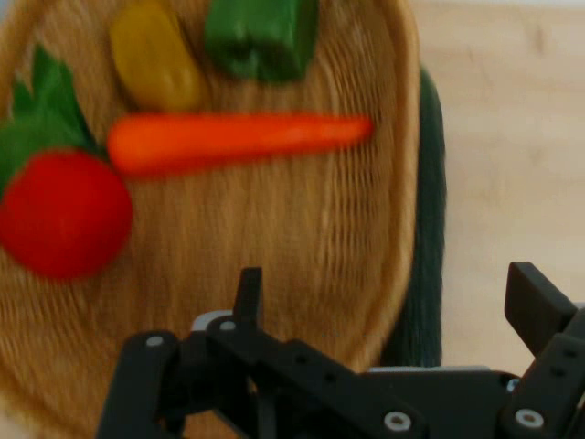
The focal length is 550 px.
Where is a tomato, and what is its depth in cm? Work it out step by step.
Location: (64, 215)
Opposite edges: (30, 270), (102, 161)
Span in the image = √((102 − 30)² + (270 − 161)²) = 131 px
Physical span ≈ 8.1 cm
Depth = focal length × physical span ÷ span in the image = 550 × 8.1 ÷ 131 = 34.0 cm
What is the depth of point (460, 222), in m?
0.370
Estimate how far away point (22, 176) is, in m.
0.336
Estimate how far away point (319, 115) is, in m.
0.380
